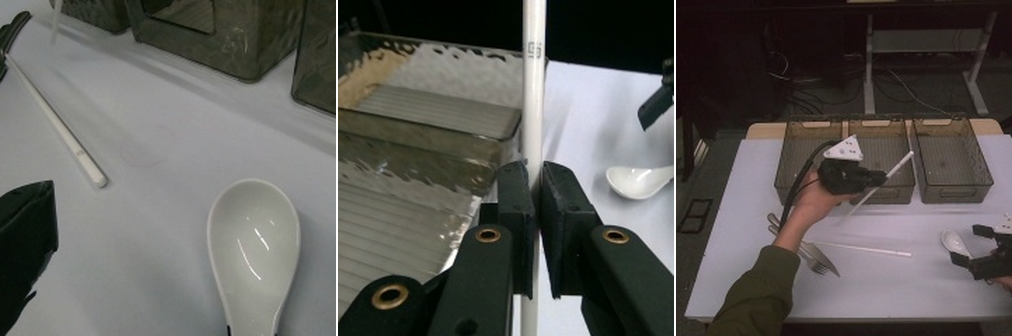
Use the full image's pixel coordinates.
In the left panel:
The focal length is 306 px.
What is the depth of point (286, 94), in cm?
22.1
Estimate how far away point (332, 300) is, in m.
0.131
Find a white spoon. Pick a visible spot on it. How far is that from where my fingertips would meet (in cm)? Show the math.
Where the fingertips would meet: pixel (194, 185), depth ≈ 11.2 cm
White spoon: pixel (254, 245), depth ≈ 15.0 cm
Ahead = object depth - fingertip depth = 15.0 - 11.2 = 3.8 cm
Right of the fingertips ≈ 3.2 cm
Down from the fingertips ≈ 3.2 cm
Distance = √(ahead² + right² + down²) = √(3.8² + 3.2² + 3.2²) = 5.9 cm
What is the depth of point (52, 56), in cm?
32.3
